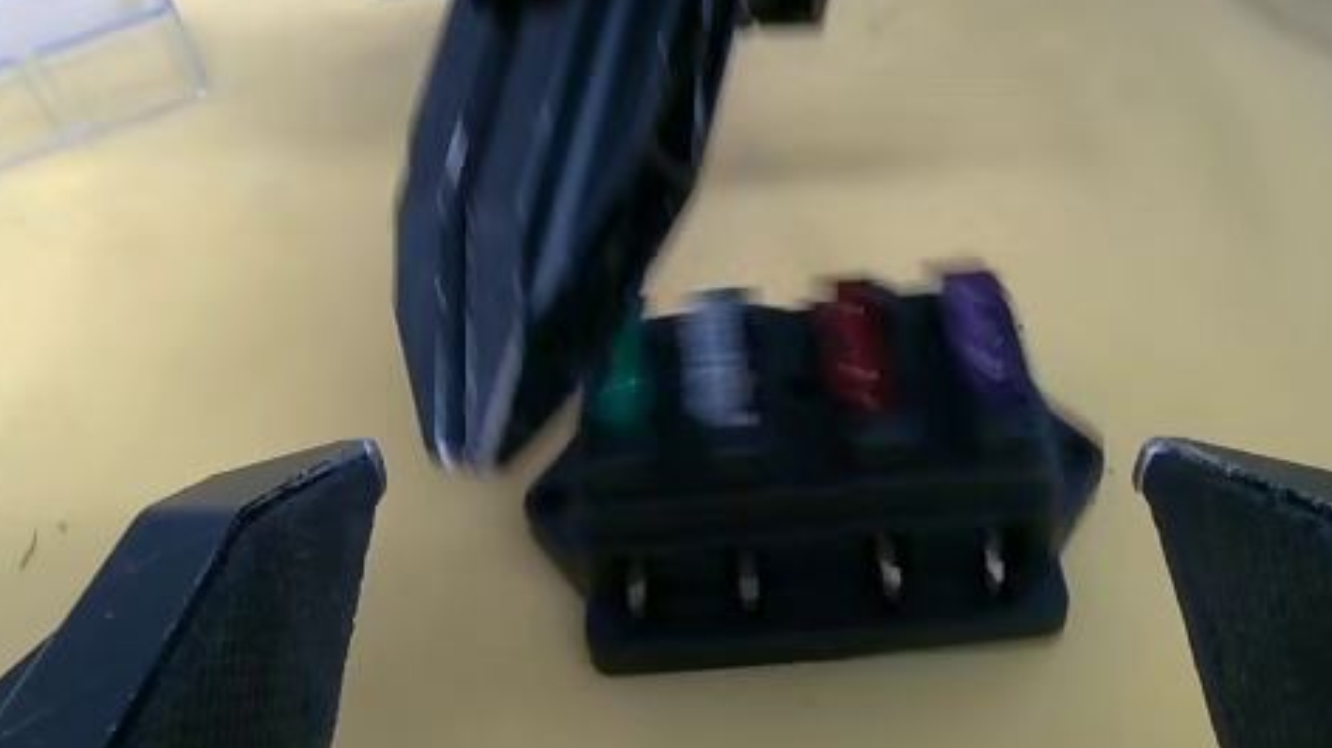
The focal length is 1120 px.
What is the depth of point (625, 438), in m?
0.14
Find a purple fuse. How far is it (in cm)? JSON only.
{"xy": [975, 306], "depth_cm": 14.9}
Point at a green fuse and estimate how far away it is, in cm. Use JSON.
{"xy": [622, 399], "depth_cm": 14.3}
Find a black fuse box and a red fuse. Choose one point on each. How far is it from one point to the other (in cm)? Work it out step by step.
Black fuse box: at (816, 526), depth ≈ 14.1 cm
Red fuse: at (848, 323), depth ≈ 14.7 cm
Gap in the image plane ≈ 2.7 cm
Depth gap = 14.7 - 14.1 = 0.6 cm
Distance = sqrt(gap in the image plane^2 + depth gap^2) = sqrt(2.7^2 + 0.6^2) = 2.8 cm
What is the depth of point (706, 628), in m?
0.15
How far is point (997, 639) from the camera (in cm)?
14.6
